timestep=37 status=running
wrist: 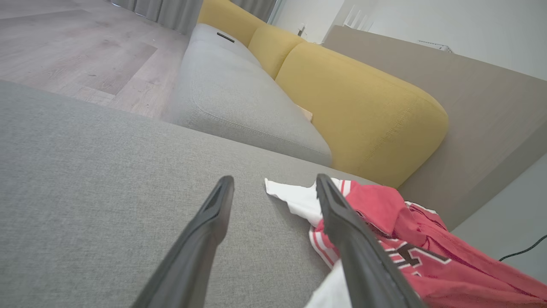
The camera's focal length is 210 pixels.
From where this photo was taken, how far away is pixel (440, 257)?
0.263 metres.
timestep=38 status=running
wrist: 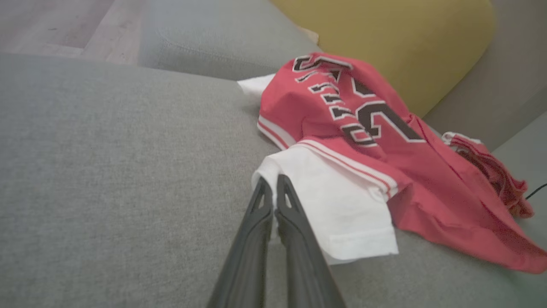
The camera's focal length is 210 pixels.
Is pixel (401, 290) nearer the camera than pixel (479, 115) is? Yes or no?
Yes.
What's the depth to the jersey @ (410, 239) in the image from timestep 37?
0.278 metres.
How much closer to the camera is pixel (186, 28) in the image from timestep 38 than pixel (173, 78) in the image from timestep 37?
1.076 metres.
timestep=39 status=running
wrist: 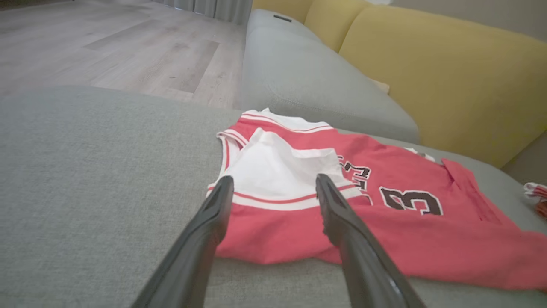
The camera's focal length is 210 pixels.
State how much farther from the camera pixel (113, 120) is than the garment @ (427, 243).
0.047 metres.
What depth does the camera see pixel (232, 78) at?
1.433 metres.
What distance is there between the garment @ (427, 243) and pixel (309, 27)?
2.466 metres.
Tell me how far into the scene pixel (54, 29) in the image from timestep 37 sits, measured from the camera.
1.233 metres.
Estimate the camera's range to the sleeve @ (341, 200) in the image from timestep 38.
0.141 metres.
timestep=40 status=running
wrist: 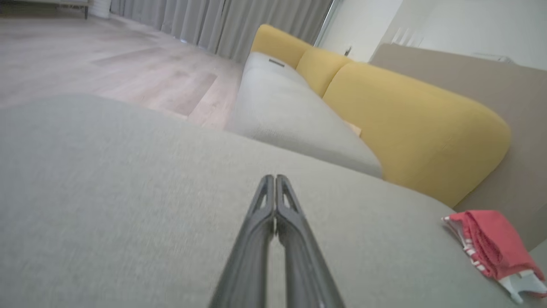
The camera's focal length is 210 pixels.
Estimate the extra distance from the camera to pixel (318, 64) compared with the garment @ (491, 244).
1.584 metres.
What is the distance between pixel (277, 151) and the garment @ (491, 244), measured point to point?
0.450 metres.
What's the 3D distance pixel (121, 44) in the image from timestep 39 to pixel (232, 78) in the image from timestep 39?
0.790 metres.
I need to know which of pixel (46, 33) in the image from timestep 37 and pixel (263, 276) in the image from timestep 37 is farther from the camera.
Pixel (46, 33) in the image from timestep 37.
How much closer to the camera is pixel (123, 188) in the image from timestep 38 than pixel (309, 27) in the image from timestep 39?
2.014 metres.
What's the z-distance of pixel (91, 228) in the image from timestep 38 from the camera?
0.112 metres.
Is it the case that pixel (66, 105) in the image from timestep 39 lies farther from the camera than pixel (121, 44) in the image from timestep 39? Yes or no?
No.
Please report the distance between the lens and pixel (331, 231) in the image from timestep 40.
0.287 metres.
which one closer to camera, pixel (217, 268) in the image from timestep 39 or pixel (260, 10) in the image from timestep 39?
Pixel (217, 268) in the image from timestep 39.
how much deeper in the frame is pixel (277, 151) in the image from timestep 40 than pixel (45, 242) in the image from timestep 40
0.297 metres.
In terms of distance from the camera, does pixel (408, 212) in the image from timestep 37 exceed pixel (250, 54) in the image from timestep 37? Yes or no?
No.
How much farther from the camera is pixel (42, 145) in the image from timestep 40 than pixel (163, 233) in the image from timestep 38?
0.104 metres.
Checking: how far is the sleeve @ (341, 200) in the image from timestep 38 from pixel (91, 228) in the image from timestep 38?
0.151 metres.
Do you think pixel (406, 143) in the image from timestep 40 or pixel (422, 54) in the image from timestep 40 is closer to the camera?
Pixel (406, 143) in the image from timestep 40.
